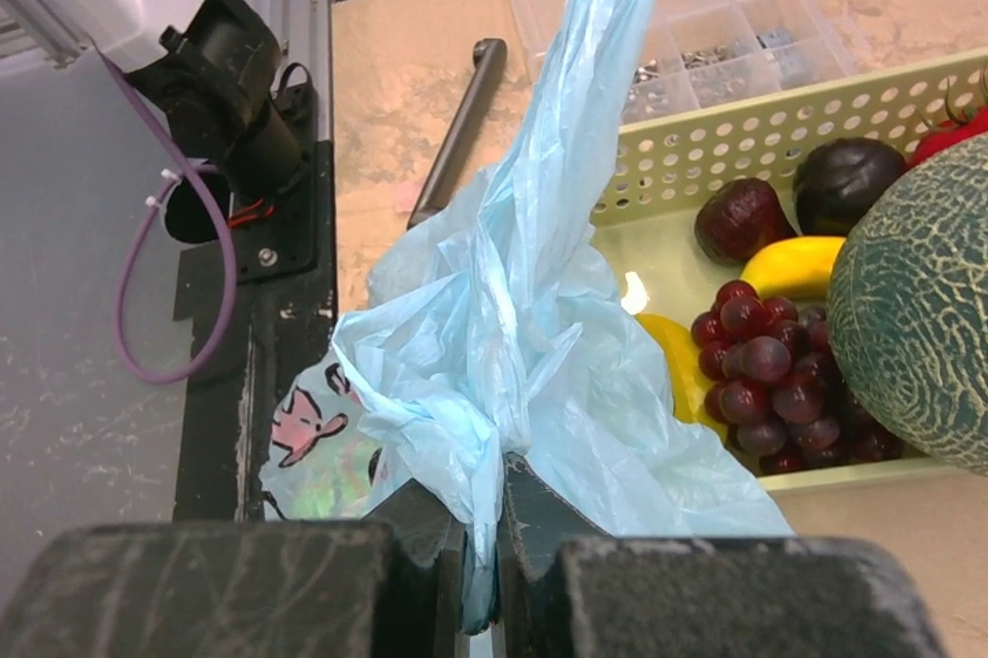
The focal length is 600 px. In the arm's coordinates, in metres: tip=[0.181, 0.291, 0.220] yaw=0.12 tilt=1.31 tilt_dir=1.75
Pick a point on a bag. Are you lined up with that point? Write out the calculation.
Bag: pixel (500, 361)
Where the gripper would land if it went straight down: (481, 441)
Gap right in the image ≈ 0.012 m
Gap up in the image ≈ 0.002 m
Image right, in the arm's axes = (cos(yaw), sin(yaw)) = (cos(0.12), sin(0.12)) = (0.993, 0.120)
Image up, in the arm's axes = (-sin(yaw), cos(yaw)) = (-0.120, 0.993)
Move = gap right × image right + gap up × image up = 0.012 × (0.993, 0.120) + 0.002 × (-0.120, 0.993) = (0.012, 0.003) m
New position = tip + move = (0.181, 0.291) + (0.012, 0.003) = (0.193, 0.294) m
Length of the move = √(0.012² + 0.003²) = 0.012 m
Lined up (within 0.02 m)? 0.012 < 0.02, so yes
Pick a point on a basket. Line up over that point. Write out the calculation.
Basket: pixel (746, 139)
Where the gripper would land if it went straight down: (481, 441)
Gap right in the image ≈ 0.128 m
Gap up in the image ≈ 0.219 m
Image right, in the arm's axes = (cos(yaw), sin(yaw)) = (cos(0.12), sin(0.12)) = (0.993, 0.120)
Image up, in the arm's axes = (-sin(yaw), cos(yaw)) = (-0.120, 0.993)
Move = gap right × image right + gap up × image up = 0.128 × (0.993, 0.120) + 0.219 × (-0.120, 0.993) = (0.101, 0.233) m
New position = tip + move = (0.181, 0.291) + (0.101, 0.233) = (0.282, 0.524) m
Length of the move = √(0.101² + 0.233²) = 0.254 m
Already lined up (within 0.02 m)? 0.254 ≥ 0.02, so no
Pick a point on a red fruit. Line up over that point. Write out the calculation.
Red fruit: pixel (742, 313)
Where the gripper would land if it went straight down: (481, 441)
Gap right in the image ≈ 0.100 m
Gap up in the image ≈ 0.097 m
Image right, in the arm's axes = (cos(yaw), sin(yaw)) = (cos(0.12), sin(0.12)) = (0.993, 0.120)
Image up, in the arm's axes = (-sin(yaw), cos(yaw)) = (-0.120, 0.993)
Move = gap right × image right + gap up × image up = 0.100 × (0.993, 0.120) + 0.097 × (-0.120, 0.993) = (0.088, 0.108) m
New position = tip + move = (0.181, 0.291) + (0.088, 0.108) = (0.269, 0.399) m
Length of the move = √(0.088² + 0.108²) = 0.139 m
Already lined up (within 0.02 m)? 0.139 ≥ 0.02, so no
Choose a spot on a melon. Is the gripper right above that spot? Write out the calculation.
Melon: pixel (946, 283)
Where the gripper would land if it went straight down: (481, 441)
Gap right in the image ≈ 0.134 m
Gap up in the image ≈ 0.049 m
Image right, in the arm's axes = (cos(yaw), sin(yaw)) = (cos(0.12), sin(0.12)) = (0.993, 0.120)
Image up, in the arm's axes = (-sin(yaw), cos(yaw)) = (-0.120, 0.993)
Move = gap right × image right + gap up × image up = 0.134 × (0.993, 0.120) + 0.049 × (-0.120, 0.993) = (0.127, 0.065) m
New position = tip + move = (0.181, 0.291) + (0.127, 0.065) = (0.308, 0.356) m
Length of the move = √(0.127² + 0.065²) = 0.143 m
Lined up (within 0.02 m)? 0.143 ≥ 0.02, so no
